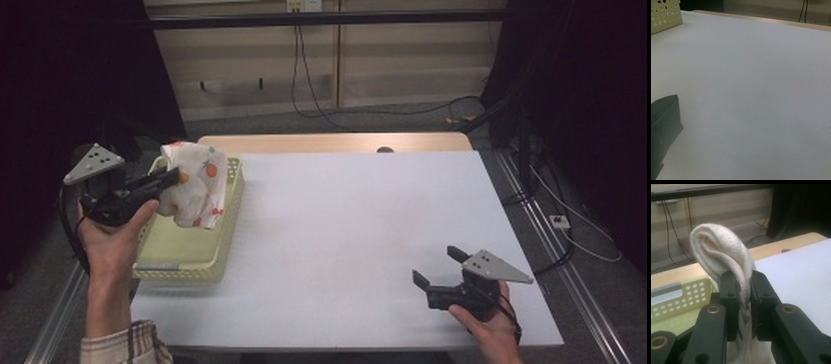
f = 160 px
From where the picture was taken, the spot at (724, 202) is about 5.1 feet away.
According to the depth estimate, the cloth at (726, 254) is 0.4 feet from the camera.
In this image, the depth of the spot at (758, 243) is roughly 6.3 feet.
